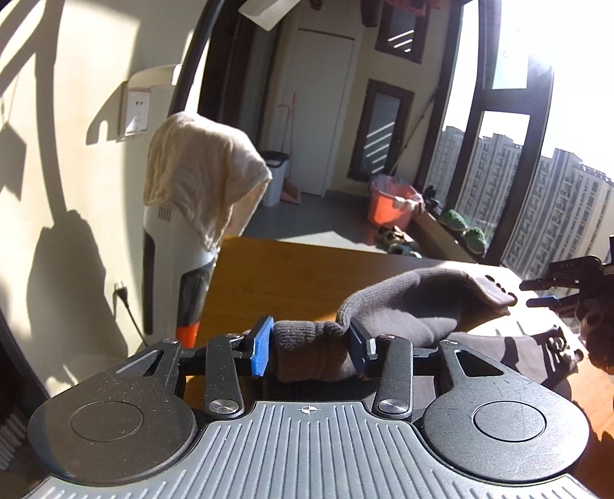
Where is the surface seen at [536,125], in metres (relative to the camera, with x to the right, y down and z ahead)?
(1.160, -0.654, 1.002)

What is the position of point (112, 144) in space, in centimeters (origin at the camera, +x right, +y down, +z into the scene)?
(-37.4, -21.1, 42.8)

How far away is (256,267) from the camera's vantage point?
360 millimetres

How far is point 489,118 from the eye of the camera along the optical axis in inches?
60.02

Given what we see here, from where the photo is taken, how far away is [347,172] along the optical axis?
2.533m

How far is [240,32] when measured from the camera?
1.221 meters

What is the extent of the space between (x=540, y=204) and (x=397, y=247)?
2.979 ft

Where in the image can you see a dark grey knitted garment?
[415, 307]

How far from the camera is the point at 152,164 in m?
0.364

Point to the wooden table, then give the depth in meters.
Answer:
[276, 276], 0.349 meters

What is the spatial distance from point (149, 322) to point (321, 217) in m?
1.669

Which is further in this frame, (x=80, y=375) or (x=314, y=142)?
(x=314, y=142)

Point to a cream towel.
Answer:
(200,173)

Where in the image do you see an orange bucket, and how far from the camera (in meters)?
(390, 204), 2.015 meters

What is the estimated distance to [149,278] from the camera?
482mm

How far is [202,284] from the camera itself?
0.499m

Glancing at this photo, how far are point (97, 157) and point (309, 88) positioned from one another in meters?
2.165

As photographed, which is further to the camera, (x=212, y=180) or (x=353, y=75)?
(x=353, y=75)

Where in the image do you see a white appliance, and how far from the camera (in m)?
(169, 246), 0.442 m

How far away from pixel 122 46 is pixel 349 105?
2234 millimetres

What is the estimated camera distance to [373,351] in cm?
10.0

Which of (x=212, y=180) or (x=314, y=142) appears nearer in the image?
(x=212, y=180)
